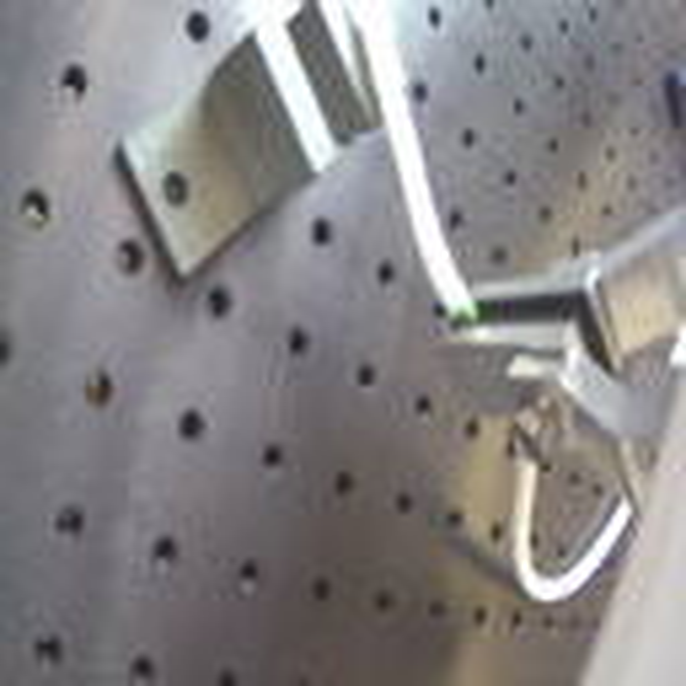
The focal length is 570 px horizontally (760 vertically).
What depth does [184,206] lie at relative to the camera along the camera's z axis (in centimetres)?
13.0

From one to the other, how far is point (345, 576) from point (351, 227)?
77 mm

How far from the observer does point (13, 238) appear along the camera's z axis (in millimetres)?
110

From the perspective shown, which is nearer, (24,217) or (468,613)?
(24,217)

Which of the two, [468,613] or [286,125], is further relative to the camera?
[468,613]

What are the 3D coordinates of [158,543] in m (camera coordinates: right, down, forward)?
(-0.050, 0.039, 0.141)

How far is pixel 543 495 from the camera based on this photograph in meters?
0.22

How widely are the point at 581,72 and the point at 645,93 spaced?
0.07 metres

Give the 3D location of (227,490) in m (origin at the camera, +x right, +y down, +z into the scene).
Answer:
(-0.031, 0.028, 0.142)

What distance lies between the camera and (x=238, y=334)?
0.14 m

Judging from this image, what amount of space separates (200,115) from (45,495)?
3.07 inches

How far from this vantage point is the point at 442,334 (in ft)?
0.60

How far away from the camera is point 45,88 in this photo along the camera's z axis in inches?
4.42

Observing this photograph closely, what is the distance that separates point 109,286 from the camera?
12.3 cm

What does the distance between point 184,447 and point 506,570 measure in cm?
13.2

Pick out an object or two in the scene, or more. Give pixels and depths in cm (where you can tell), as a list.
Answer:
- bracket (254, 125): 12.9 cm
- cable (415, 168)

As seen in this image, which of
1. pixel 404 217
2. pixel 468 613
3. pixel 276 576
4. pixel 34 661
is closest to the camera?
pixel 34 661

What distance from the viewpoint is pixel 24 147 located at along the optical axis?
0.11 meters
